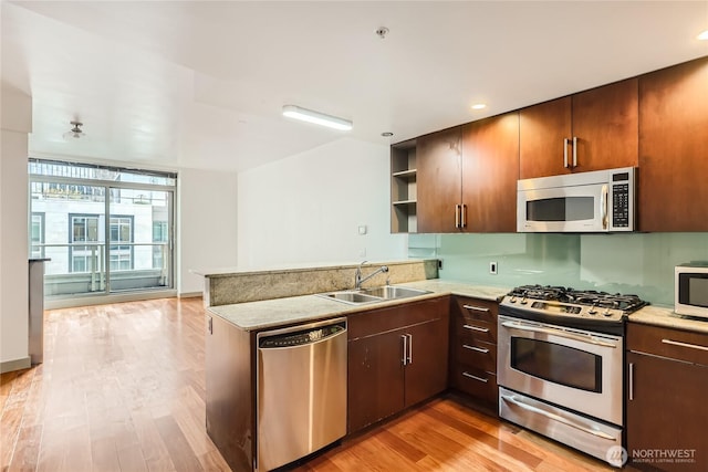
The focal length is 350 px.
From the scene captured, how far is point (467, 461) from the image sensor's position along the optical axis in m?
2.13

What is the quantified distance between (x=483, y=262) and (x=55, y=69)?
4.06 m

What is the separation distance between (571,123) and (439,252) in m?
1.72

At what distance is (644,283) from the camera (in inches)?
96.4

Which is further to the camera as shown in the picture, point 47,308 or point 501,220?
point 47,308

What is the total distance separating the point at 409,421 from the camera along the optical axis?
2.59m

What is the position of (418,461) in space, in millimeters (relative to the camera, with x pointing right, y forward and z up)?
(399, 2133, -1391)

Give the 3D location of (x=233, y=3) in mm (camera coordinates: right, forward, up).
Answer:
(-533, 1538, 1032)

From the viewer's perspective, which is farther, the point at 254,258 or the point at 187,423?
the point at 254,258

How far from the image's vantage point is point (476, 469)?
2066 millimetres

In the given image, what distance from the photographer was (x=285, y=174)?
6.18 meters

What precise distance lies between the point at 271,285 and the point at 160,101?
7.83 feet

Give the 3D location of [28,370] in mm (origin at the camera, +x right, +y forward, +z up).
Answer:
(-3283, 3488, -1360)

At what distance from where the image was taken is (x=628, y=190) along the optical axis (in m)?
2.23

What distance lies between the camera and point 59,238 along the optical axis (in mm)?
6191

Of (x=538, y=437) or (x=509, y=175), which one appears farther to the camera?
(x=509, y=175)

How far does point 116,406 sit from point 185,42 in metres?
2.78

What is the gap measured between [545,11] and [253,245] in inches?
258

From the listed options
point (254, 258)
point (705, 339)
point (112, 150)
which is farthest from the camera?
point (254, 258)

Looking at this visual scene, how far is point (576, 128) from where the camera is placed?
8.17 feet

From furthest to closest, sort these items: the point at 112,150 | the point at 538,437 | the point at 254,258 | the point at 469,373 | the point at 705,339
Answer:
the point at 254,258 > the point at 112,150 > the point at 469,373 > the point at 538,437 > the point at 705,339

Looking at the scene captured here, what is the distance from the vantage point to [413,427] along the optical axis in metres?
2.52

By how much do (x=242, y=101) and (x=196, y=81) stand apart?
1.13 ft
